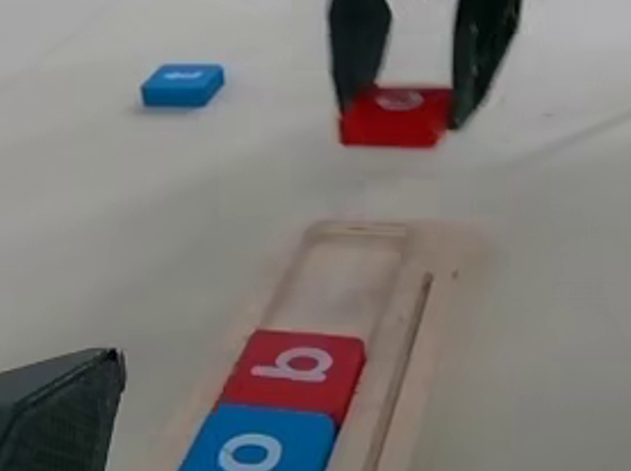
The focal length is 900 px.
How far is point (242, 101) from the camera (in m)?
0.42
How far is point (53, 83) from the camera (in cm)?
46.0
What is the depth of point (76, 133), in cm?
40.6
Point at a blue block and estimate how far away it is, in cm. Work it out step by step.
Location: (256, 456)
Opposite edges: (192, 444), (321, 470)
Span in pixels = sqrt((321 - 192)^2 + (470 - 444)^2) = 132 px
Real span ≈ 3.1 cm
Distance from the camera = focal length * real span / span in pixels = 900 * 3.1 / 132 = 21.1 cm
